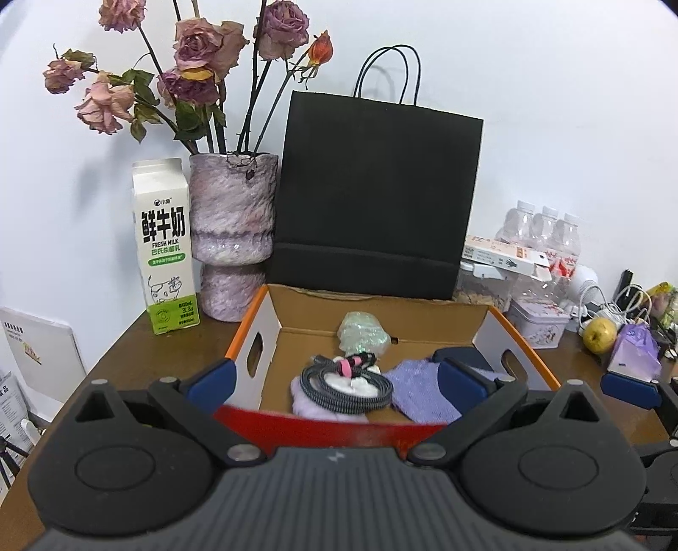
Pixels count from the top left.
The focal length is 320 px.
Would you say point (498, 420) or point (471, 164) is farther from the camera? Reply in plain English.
Point (471, 164) lies farther out.
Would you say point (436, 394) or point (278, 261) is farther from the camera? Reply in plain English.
Point (278, 261) lies farther out.
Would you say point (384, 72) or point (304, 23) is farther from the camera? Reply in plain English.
Point (384, 72) lies farther out.
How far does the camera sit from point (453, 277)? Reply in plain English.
Close to 41.9 cm.
